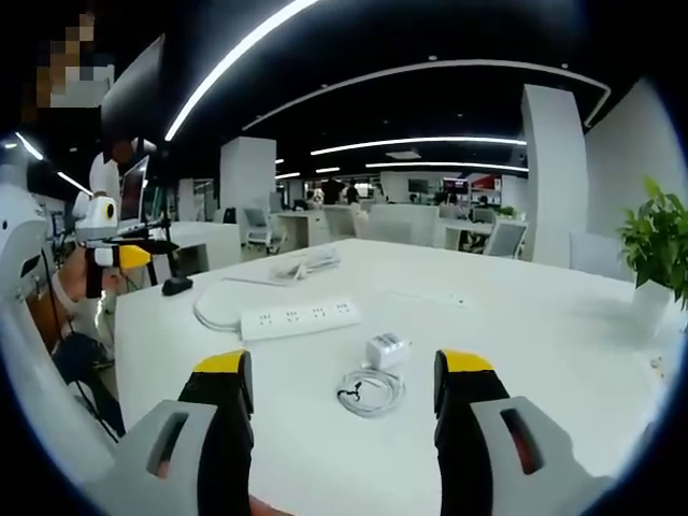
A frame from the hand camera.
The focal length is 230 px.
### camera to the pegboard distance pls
I can't tell, because I don't see any pegboard.

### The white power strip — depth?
The camera is 0.36 meters from the white power strip.

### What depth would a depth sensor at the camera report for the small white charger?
The depth is 0.26 meters.

